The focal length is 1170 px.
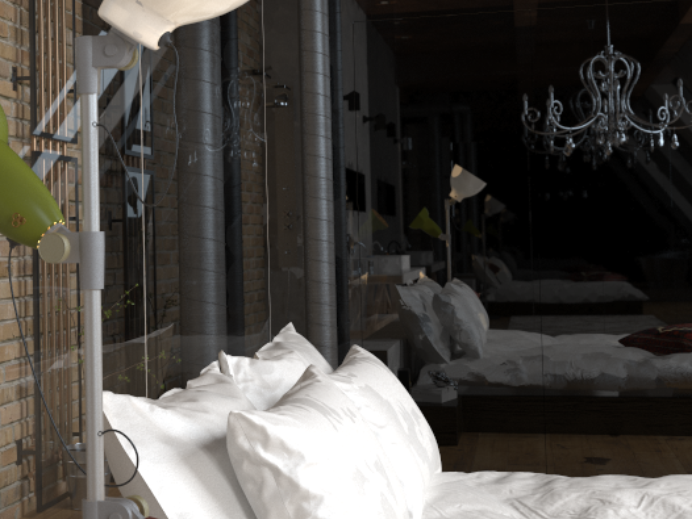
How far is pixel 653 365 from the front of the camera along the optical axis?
192 inches

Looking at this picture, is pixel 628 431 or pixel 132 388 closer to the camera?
pixel 132 388

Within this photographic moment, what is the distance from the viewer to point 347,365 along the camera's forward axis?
308cm

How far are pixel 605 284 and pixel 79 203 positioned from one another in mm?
2997

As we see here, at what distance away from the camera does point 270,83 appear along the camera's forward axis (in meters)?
5.10

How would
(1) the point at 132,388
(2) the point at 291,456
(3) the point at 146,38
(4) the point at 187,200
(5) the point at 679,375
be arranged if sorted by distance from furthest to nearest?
1. (5) the point at 679,375
2. (4) the point at 187,200
3. (1) the point at 132,388
4. (2) the point at 291,456
5. (3) the point at 146,38

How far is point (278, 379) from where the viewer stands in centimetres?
287

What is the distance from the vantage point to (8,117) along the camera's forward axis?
2.05 meters

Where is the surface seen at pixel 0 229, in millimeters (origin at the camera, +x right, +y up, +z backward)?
(-450, 39, -1491)

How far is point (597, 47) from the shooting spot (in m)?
4.89

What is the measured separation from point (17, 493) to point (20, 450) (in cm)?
8

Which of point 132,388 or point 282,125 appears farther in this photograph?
point 282,125

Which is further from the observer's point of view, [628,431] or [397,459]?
[628,431]

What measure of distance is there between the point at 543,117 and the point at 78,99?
2901 millimetres

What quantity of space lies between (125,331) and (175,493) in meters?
0.81

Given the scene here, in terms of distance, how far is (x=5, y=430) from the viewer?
203 cm

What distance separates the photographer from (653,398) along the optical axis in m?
4.89

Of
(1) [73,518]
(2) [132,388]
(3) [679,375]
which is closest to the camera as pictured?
(1) [73,518]

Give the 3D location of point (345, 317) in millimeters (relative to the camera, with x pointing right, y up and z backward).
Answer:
(-6, -247, -5072)

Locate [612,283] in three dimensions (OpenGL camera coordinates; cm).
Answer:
(108, -9, -490)

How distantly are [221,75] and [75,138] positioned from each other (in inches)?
49.7

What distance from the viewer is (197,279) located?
10.7 feet

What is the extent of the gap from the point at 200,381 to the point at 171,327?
0.50m
